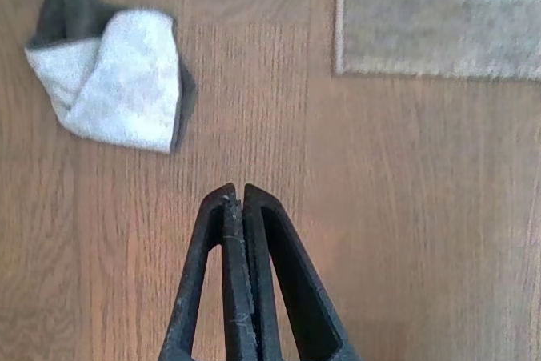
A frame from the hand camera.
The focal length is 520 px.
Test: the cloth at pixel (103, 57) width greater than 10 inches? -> no
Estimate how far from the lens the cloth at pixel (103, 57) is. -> approx. 527 millimeters
